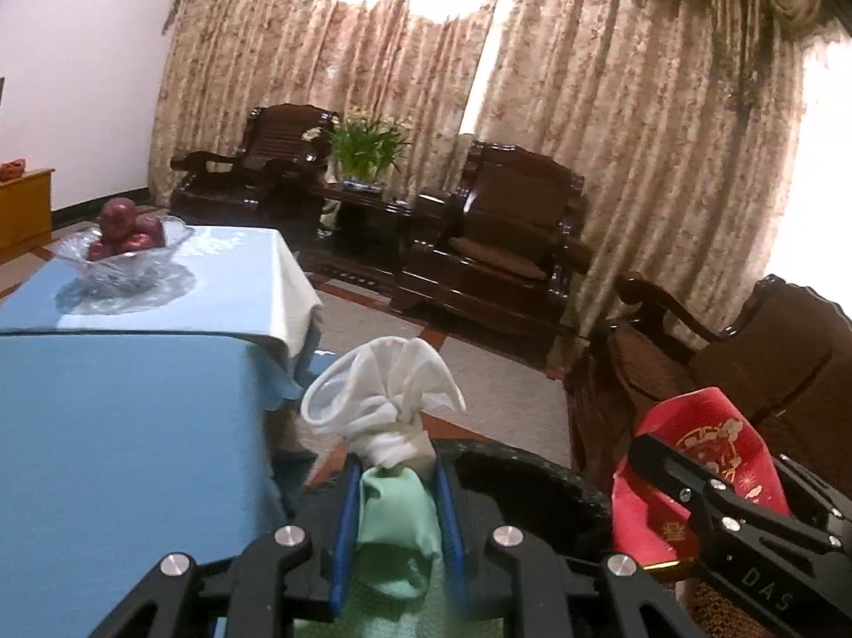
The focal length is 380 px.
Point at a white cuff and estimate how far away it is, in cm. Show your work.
Pixel: (380, 389)
Edges: (354, 453), (422, 339)
Apparent span = √((422 - 354)² + (453 - 339)²) = 133 px
Real span ≈ 4.3 cm
Distance = focal length × real span / apparent span = 380 × 4.3 / 133 = 12.3 cm
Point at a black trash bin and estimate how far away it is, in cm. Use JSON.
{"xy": [544, 481], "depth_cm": 34.9}
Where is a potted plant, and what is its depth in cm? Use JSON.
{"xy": [366, 149], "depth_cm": 171.4}
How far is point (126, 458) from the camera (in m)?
0.273
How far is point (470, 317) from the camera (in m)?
1.733
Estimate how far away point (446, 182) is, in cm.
221.5
